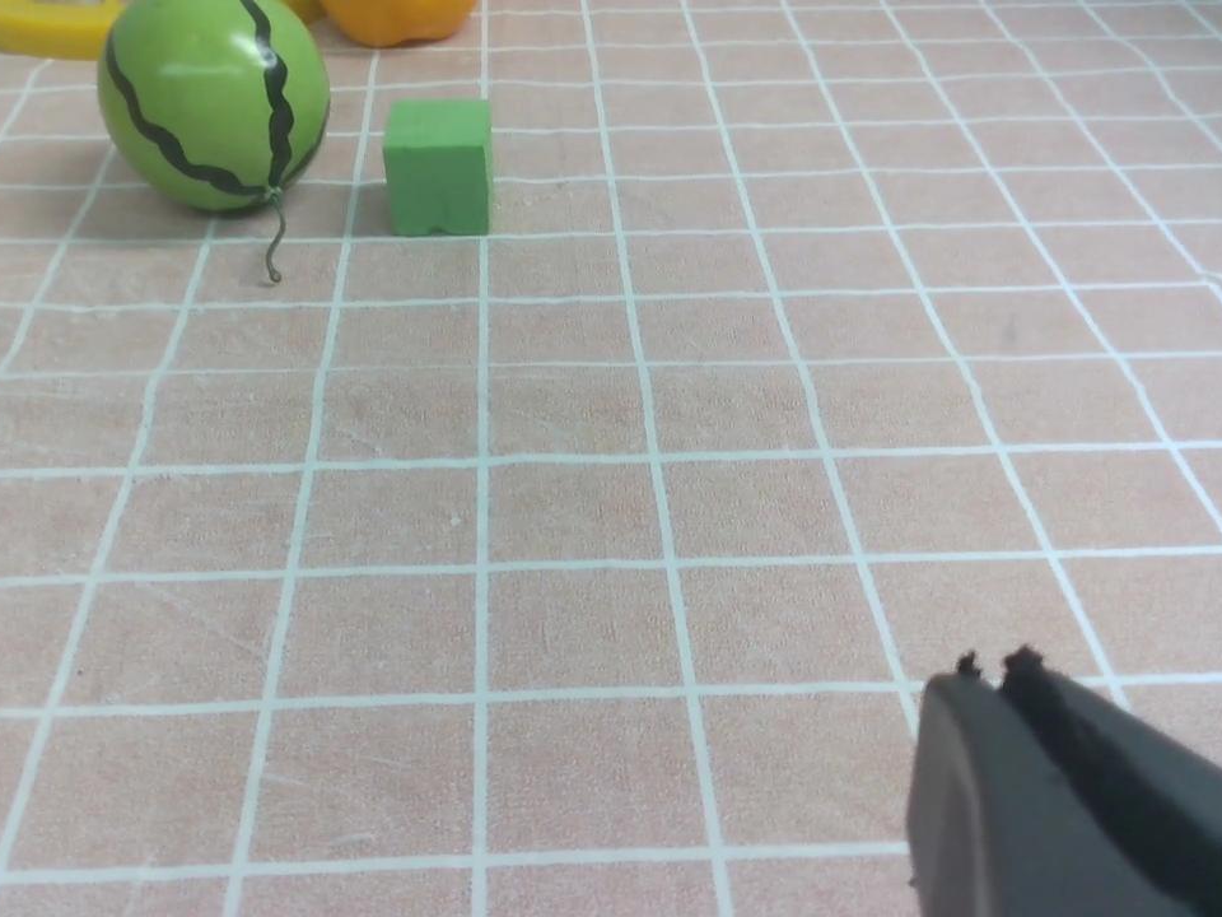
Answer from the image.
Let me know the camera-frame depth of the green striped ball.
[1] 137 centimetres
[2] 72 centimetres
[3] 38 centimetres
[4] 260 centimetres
[3] 38 centimetres
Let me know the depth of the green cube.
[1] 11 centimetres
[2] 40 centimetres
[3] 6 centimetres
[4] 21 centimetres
[2] 40 centimetres
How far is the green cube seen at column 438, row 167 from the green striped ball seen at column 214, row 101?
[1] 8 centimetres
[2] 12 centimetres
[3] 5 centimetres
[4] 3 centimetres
[1] 8 centimetres
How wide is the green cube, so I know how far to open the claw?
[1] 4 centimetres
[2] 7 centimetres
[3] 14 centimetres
[1] 4 centimetres
